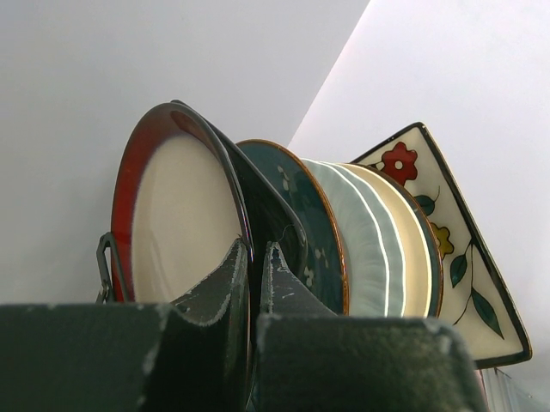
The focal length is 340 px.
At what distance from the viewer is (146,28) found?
0.928 ft

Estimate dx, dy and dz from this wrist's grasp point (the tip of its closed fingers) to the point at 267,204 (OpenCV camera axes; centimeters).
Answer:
(0.3, -1.9, 0.5)

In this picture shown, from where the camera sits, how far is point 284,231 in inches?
5.89

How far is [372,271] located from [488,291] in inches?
4.22

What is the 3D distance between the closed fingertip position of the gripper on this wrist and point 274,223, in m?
0.013

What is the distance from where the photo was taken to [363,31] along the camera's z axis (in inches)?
28.15

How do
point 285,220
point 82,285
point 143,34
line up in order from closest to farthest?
point 285,220 < point 143,34 < point 82,285

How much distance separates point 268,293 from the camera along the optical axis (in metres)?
0.087

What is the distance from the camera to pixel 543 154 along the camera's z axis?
65.7cm

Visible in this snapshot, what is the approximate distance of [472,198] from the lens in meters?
0.735

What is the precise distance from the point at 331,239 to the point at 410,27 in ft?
2.191

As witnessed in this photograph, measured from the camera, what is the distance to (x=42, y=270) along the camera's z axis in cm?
34.6

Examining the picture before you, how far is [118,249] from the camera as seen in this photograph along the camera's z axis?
27.7cm

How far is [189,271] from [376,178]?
0.173 m

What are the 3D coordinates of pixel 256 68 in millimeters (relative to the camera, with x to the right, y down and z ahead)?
(-25, -205, 490)

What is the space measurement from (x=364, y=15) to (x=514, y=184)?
0.474 metres

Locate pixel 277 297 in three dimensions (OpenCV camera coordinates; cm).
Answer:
(0.1, 2.2, 8.5)

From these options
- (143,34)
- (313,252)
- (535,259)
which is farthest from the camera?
(535,259)

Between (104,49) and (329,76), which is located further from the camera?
(329,76)

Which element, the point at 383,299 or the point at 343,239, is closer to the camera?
the point at 383,299

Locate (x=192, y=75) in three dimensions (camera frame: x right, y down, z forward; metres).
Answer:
(-0.090, -0.148, 0.375)

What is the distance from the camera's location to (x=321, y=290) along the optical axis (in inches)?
8.18

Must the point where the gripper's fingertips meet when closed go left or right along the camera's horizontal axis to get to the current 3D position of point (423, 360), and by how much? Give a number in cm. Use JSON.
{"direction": "right", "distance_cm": 2.0}

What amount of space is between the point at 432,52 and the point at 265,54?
396 millimetres

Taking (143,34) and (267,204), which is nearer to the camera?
(267,204)

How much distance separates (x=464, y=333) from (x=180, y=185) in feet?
0.832

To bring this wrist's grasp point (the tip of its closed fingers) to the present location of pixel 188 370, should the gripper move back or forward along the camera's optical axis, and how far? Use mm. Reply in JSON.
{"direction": "back", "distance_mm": 108}
